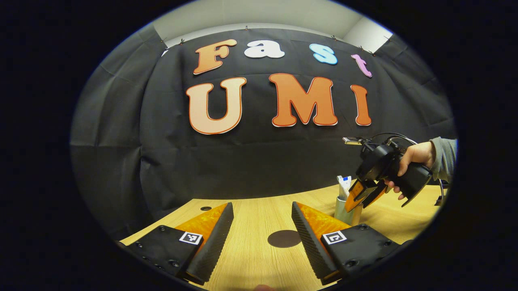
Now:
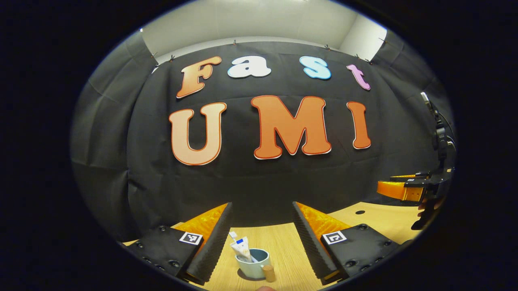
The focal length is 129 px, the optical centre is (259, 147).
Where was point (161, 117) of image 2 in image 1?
[175, 93]
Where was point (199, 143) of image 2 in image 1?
[219, 113]
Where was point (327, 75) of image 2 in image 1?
[334, 61]
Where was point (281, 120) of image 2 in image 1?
[296, 94]
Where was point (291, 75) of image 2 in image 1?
[302, 59]
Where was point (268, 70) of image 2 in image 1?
[282, 53]
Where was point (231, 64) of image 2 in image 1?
[247, 46]
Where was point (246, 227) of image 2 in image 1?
[261, 198]
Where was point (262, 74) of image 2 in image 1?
[277, 56]
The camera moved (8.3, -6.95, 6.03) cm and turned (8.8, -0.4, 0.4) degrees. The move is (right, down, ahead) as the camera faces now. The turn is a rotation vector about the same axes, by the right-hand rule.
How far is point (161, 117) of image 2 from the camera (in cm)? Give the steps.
In image 1: (175, 93)
Lens distortion: too large to triangulate
Estimated depth: about 55.6 cm
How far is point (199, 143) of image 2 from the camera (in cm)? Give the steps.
In image 1: (219, 113)
Lens distortion: too large to triangulate
Estimated depth: about 53.6 cm
